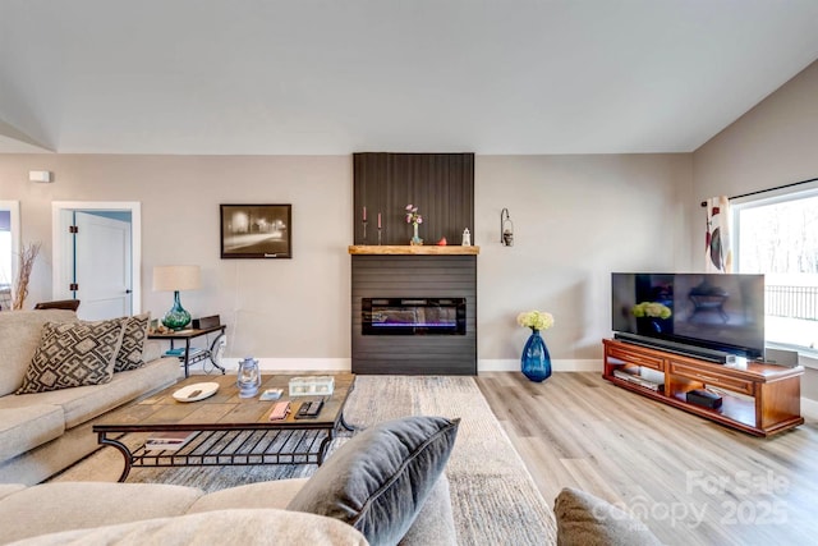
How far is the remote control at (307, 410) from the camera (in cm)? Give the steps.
Edge pixels: (295, 419), (324, 400)
Real size across the line of sight ≈ 18.8 cm
Apparent size = √((324 − 295)² + (419 − 400)²) = 35 px
Focal length ≈ 310 px
Distance = focal length × real size / apparent size = 310 × 18.8 / 35 = 166.5 cm
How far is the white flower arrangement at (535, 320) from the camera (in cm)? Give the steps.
Edge pixels: (517, 316), (554, 323)
Real size across the line of sight ≈ 40.3 cm
Apparent size = √((554 − 517)² + (323 − 316)²) = 38 px
Distance = focal length × real size / apparent size = 310 × 40.3 / 38 = 328.8 cm
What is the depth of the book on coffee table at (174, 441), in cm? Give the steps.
Edge pixels: (146, 440), (192, 438)
Real size across the line of sight ≈ 27.0 cm
Apparent size = √((192 − 146)² + (440 − 438)²) = 46 px
Distance = focal length × real size / apparent size = 310 × 27.0 / 46 = 182.0 cm
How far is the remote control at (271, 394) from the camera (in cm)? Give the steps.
Edge pixels: (260, 394), (282, 394)
Real size across the line of sight ≈ 13.4 cm
Apparent size = 282 − 260 = 22 px
Distance = focal length × real size / apparent size = 310 × 13.4 / 22 = 188.8 cm
